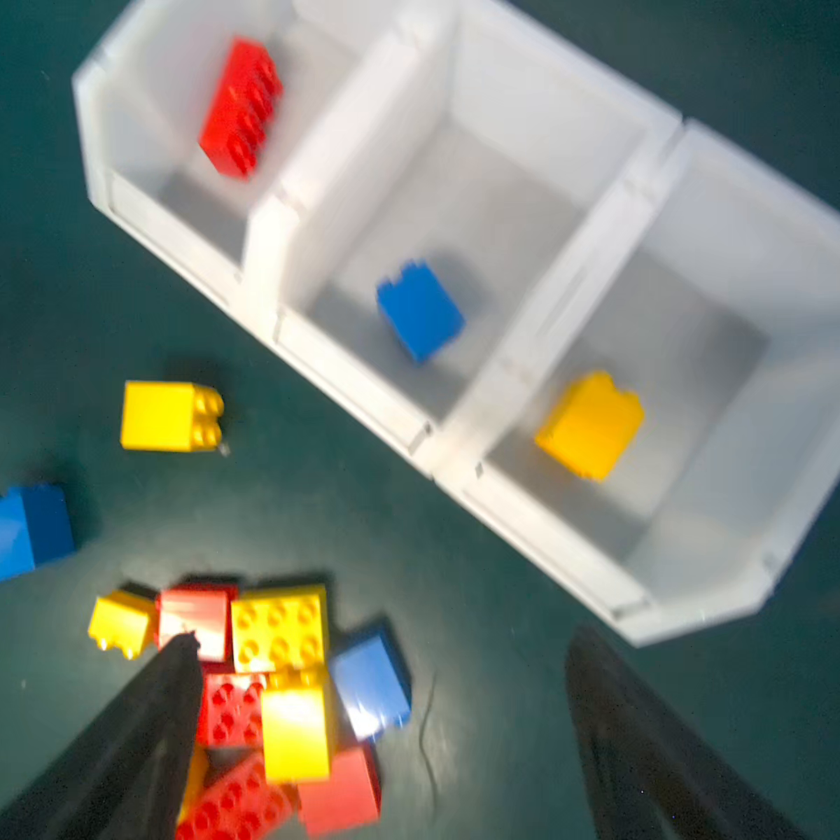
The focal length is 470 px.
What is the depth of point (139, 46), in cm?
23.1
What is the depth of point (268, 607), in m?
0.258
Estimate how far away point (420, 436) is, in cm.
23.6
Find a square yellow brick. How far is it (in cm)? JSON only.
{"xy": [278, 619], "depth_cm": 25.7}
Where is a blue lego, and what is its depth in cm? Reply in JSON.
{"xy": [418, 307], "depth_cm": 25.2}
